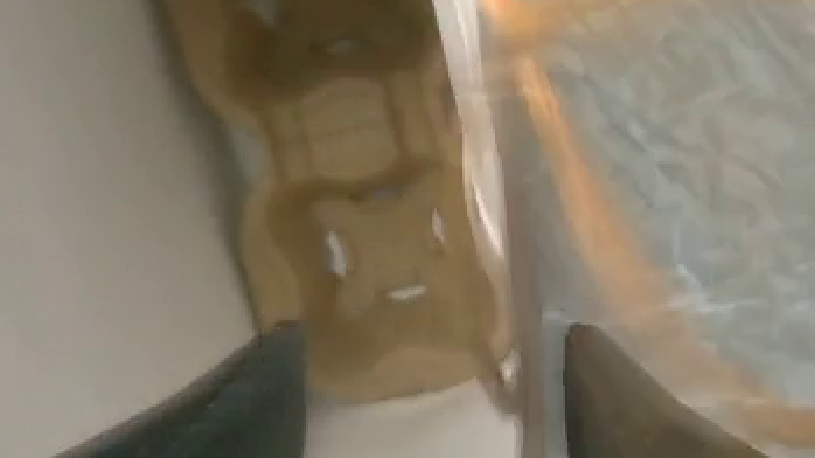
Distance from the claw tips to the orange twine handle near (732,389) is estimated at 0.296 m.
